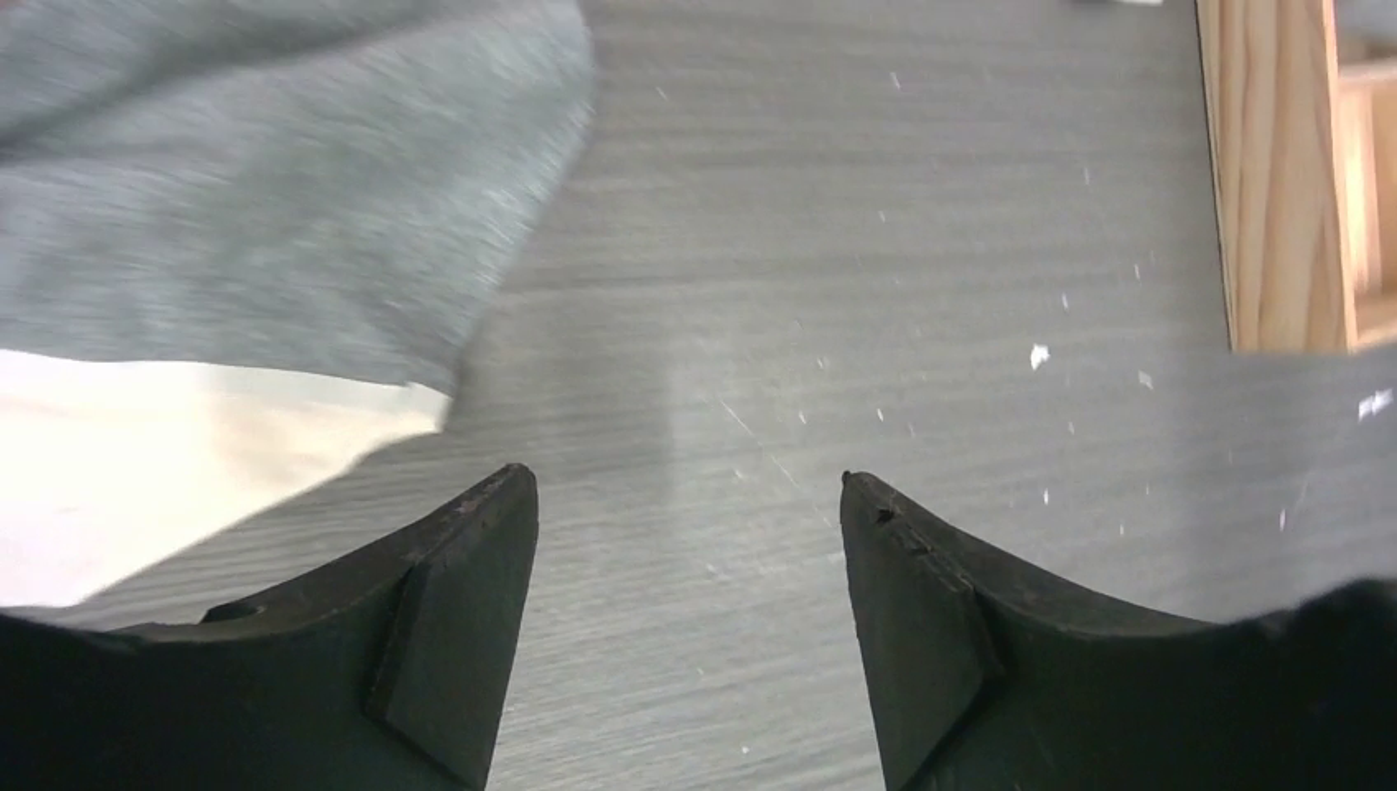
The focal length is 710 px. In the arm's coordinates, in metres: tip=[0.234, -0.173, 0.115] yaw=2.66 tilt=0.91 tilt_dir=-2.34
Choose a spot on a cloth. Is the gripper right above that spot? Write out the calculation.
Cloth: pixel (284, 160)
Where the gripper would land: (588, 446)
Error right in the image ~ -0.089 m
Error up in the image ~ 0.084 m
Image right, in the arm's axes = (cos(yaw), sin(yaw)) = (cos(2.66), sin(2.66)) = (-0.886, 0.463)
Image up, in the arm's axes = (-sin(yaw), cos(yaw)) = (-0.463, -0.886)
Move = error right * image right + error up * image up = -0.089 * (-0.886, 0.463) + 0.084 * (-0.463, -0.886) = (0.040, -0.116) m
Target = tip + move = (0.234, -0.173) + (0.040, -0.116) = (0.274, -0.289) m
Distance to move = sqrt(0.040**2 + (-0.116)**2) = 0.123 m
Lined up (within 0.02 m)? 0.123 >= 0.02, so no
